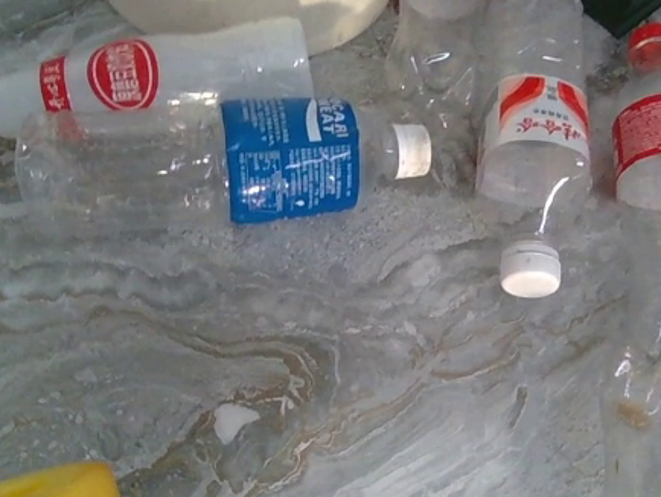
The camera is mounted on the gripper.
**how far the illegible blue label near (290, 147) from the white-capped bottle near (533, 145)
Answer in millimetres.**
130 mm.

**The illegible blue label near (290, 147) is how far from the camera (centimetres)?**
30.1 cm.

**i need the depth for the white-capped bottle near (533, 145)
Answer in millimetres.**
324 mm.

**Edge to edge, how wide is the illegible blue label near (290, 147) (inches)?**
2.7 in.

